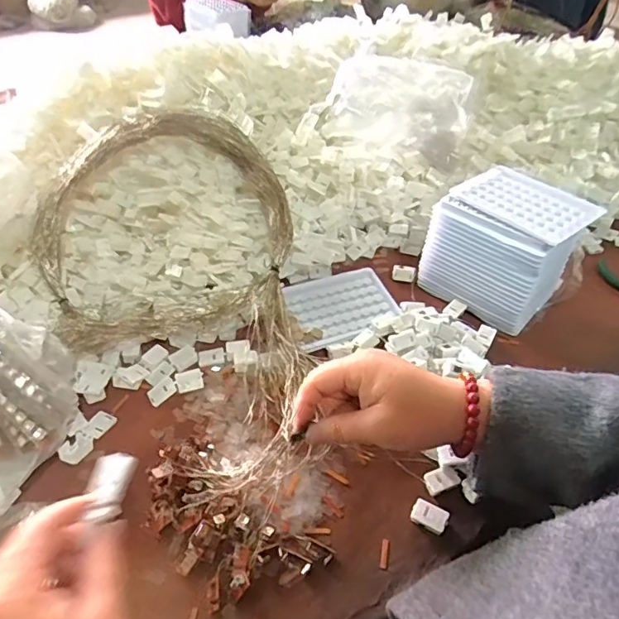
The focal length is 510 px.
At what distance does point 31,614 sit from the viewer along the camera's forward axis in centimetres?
24.0

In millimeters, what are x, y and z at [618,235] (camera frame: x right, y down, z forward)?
(427, -102, 705)

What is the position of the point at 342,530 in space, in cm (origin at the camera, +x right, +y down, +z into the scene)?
(2.6, 17.8, 41.0)

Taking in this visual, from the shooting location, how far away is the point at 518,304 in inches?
21.29

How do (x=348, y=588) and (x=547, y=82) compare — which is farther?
(x=547, y=82)

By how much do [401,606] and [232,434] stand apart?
0.714 ft

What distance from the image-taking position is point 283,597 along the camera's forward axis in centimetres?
37.4

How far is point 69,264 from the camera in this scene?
0.595 metres

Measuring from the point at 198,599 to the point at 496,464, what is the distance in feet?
0.771

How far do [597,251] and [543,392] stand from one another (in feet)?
1.455

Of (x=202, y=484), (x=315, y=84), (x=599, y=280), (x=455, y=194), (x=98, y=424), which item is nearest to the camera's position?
(x=202, y=484)

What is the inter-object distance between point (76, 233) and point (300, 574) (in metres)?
0.460

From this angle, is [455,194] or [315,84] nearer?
[455,194]

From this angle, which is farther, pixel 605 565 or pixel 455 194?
pixel 455 194

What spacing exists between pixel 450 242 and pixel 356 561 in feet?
1.114

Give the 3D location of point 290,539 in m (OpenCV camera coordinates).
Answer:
(-0.015, 0.183, 0.404)

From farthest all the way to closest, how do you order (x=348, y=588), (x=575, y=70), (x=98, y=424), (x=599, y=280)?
(x=575, y=70)
(x=599, y=280)
(x=98, y=424)
(x=348, y=588)

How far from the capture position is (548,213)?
1.748 ft

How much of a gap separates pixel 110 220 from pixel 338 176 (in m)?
0.294

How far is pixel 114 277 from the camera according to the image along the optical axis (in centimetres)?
56.5

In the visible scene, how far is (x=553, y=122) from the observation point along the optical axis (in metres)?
0.832

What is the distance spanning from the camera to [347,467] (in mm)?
450

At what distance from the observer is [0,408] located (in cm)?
40.9
